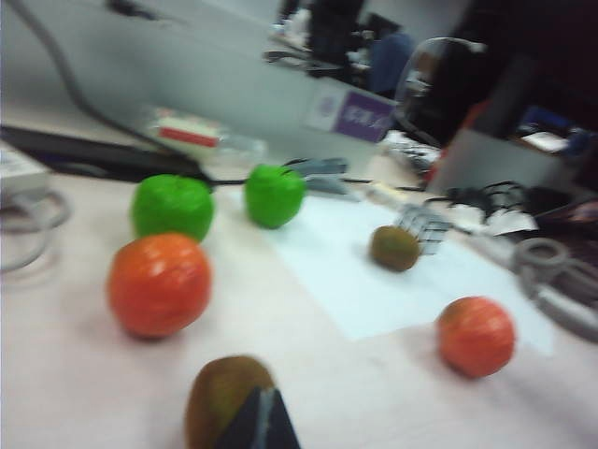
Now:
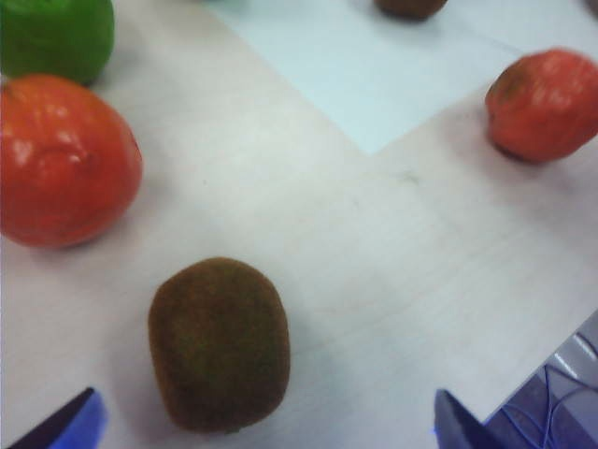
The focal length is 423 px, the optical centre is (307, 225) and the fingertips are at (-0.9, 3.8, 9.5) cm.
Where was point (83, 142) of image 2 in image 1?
[193, 270]
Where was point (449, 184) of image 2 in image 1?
[405, 374]
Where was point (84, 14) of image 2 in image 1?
[200, 217]
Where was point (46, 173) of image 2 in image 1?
[168, 281]
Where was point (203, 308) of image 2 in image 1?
[236, 371]
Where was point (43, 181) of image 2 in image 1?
[164, 285]
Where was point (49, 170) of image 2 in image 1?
[171, 280]
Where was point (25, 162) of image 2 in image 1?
[159, 273]
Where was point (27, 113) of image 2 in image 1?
[170, 250]
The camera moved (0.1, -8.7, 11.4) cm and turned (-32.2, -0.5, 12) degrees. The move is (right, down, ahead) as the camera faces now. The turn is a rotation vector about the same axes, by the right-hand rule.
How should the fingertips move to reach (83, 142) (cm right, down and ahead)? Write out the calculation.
Match in image 1: (193, 270)
Lens distortion: small
Without the rotation = (193, 270) rotated by (32.2, 0.5, -12) degrees = (173, 46)
Shift in y = 46 - 142 = -96 px
Pixels from centre = 46 - 225 = -179 px
Depth = (focal length * move down - pixels from centre * move ahead) / shift = (423 * (-8.7) - (-179) * 11.4) / (-96) = (-3680.1 - (-2040.6)) / (-96) = -1639.5 / (-96) = 17.1 cm
Right of the camera = (x - centre x) * depth / focal length = (83 - 307) * 17.1 / 423 = -9.1 cm
Down from the camera = (y - centre y) * depth / focal length = (142 - 225) * 17.1 / 423 = -3.4 cm
Offset = (right, down, depth) - fingertips = (-9.1, -3.4, 17.1) - (-0.9, 3.8, 9.5) = (-8.2, -7.2, 7.6) cm
Between the fingers? no
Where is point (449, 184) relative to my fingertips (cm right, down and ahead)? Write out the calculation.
Match in image 1: (405, 374)
Lens distortion: small
Without the rotation = (405, 374) rotated by (32.2, 0.5, -12) degrees = (410, 107)
Shift in y = 107 - 184 = -77 px
Pixels from centre = 107 - 225 = -118 px
Depth = (focal length * move down - pixels from centre * move ahead) / shift = (423 * (-8.7) - (-118) * 11.4) / (-77) = (-3680.1 - (-1345.2)) / (-77) = -2334.9 / (-77) = 30.3 cm
Right of the camera = (x - centre x) * depth / focal length = (449 - 307) * 30.3 / 423 = 10.2 cm
Down from the camera = (y - centre y) * depth / focal length = (184 - 225) * 30.3 / 423 = -2.9 cm
Offset = (right, down, depth) - fingertips = (10.2, -2.9, 30.3) - (-0.9, 3.8, 9.5) = (11.1, -6.7, 20.8) cm
Between the fingers? no
